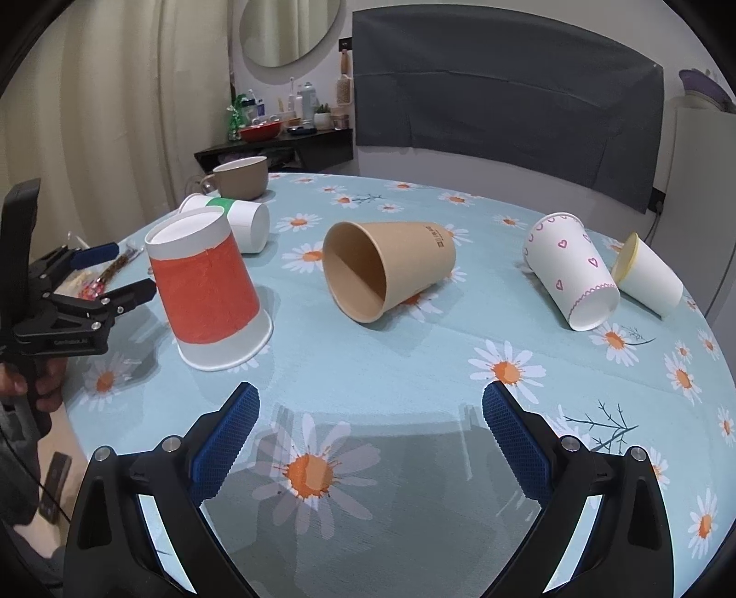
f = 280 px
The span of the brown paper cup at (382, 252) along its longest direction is ninety-nine millimetres.
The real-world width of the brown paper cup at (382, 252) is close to fifty-nine millimetres.
